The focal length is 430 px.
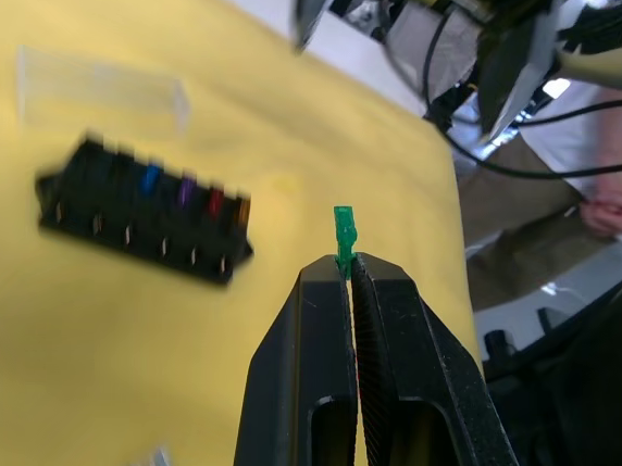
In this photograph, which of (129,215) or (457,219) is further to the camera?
(457,219)

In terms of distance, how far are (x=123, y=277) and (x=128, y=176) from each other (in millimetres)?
51

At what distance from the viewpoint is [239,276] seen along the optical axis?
24.3cm

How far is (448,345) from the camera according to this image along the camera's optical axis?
0.067 meters

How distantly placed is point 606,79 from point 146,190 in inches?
14.34

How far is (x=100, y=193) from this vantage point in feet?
0.643

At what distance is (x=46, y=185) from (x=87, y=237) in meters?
0.035

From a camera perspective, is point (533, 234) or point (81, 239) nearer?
point (81, 239)

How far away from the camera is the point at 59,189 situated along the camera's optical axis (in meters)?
0.193

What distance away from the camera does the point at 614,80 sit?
0.344 meters

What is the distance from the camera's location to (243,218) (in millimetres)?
225

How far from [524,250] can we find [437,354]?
3.492 ft

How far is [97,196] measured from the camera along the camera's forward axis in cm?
19.6

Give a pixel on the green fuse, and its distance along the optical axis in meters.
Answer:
(343,230), 0.106 meters

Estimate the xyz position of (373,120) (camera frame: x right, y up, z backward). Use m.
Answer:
(0.071, 0.130, -0.492)

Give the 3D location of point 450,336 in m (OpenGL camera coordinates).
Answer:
(0.022, -0.017, -0.069)

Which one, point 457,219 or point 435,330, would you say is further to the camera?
point 457,219

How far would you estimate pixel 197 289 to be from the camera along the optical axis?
22.5cm

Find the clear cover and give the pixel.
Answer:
(102,87)
